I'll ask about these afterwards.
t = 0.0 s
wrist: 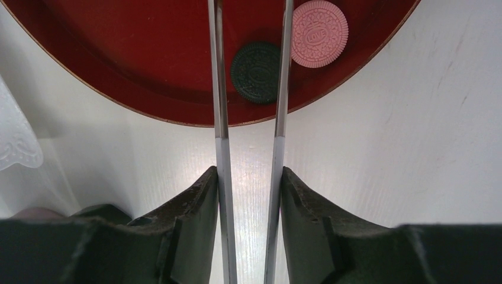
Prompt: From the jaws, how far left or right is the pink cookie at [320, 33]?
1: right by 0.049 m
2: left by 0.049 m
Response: 1

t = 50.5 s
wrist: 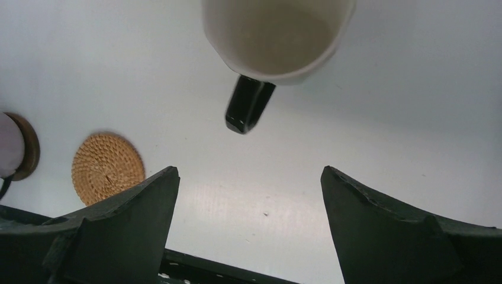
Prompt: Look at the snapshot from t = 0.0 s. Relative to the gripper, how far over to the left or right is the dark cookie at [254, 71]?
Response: right by 0.003 m

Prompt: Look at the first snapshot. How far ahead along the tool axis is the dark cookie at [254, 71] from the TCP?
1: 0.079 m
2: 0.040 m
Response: 1

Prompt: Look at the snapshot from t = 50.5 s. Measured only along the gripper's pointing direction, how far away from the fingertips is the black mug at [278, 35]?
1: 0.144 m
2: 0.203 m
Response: 1

